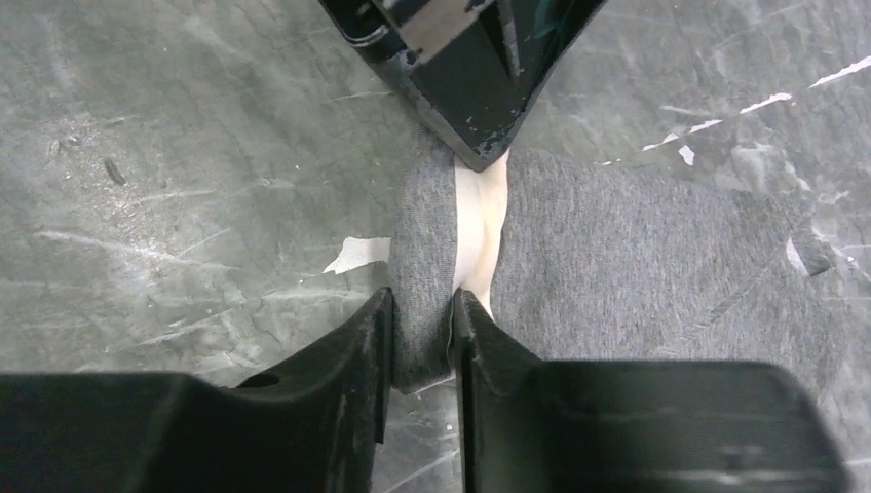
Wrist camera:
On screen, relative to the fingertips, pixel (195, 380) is lower.
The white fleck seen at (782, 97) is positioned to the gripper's right.
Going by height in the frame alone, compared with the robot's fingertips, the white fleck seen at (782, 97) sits higher.
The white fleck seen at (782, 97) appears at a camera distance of 0.197m.
